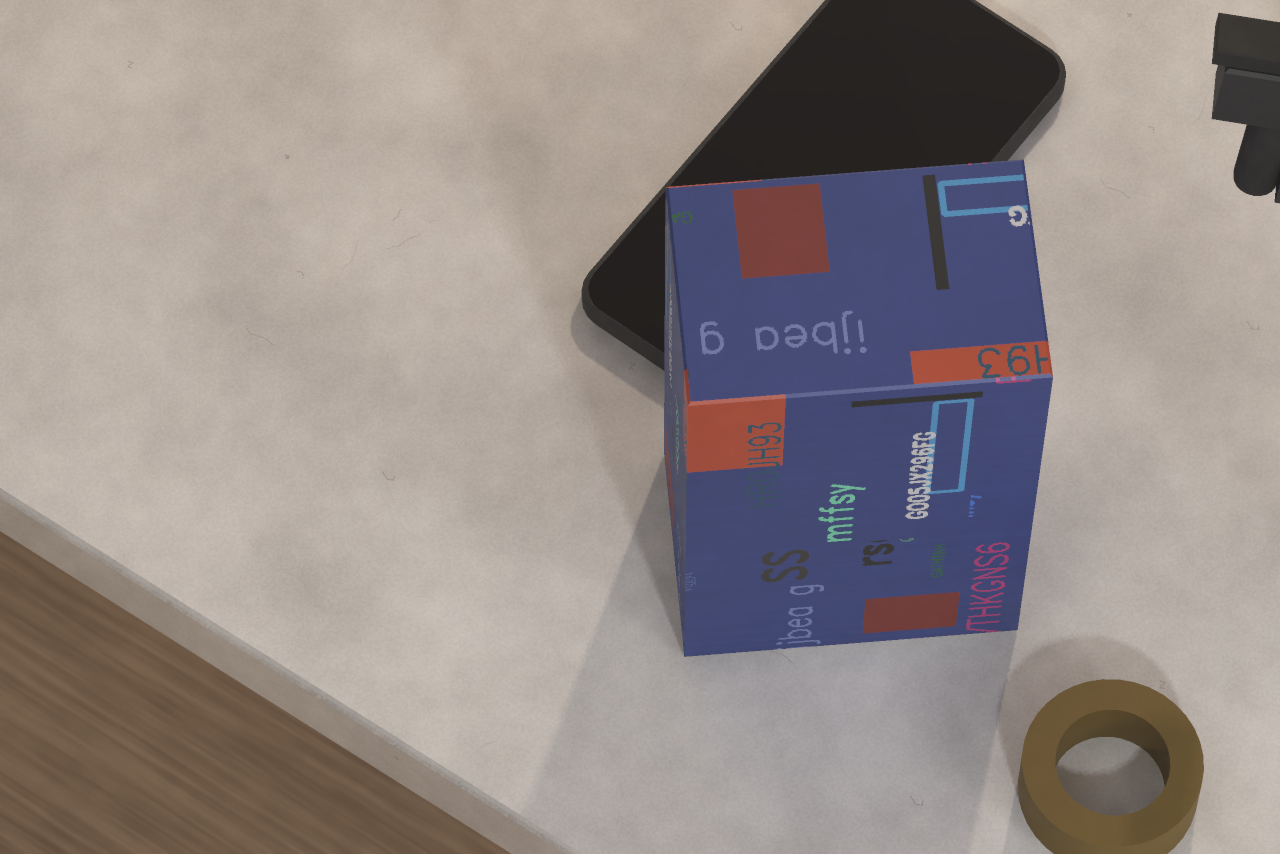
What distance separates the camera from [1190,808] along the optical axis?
1.57 m

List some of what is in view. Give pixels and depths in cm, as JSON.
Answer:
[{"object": "box", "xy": [852, 405], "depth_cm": 148.0}]

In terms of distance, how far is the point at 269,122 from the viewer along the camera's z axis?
169.3 cm

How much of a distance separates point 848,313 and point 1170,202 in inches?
8.87

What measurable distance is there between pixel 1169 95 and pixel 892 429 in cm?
24.3

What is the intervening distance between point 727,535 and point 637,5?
0.23 meters

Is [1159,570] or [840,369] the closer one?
[840,369]

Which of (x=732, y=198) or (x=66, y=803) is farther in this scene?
(x=66, y=803)

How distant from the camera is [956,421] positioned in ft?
4.90

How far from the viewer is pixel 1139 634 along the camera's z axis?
1618 millimetres

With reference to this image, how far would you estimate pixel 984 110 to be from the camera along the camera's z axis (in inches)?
66.34

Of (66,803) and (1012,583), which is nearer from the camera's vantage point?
(1012,583)

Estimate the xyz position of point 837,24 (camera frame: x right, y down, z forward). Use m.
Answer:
(0.059, -0.120, 1.698)

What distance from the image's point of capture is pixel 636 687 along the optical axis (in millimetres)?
1611

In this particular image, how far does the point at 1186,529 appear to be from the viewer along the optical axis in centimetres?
163.3

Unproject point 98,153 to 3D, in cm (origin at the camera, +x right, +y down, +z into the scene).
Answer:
(-16.1, -8.1, 168.8)

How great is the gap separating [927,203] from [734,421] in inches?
3.09

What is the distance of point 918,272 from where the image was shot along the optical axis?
4.885ft
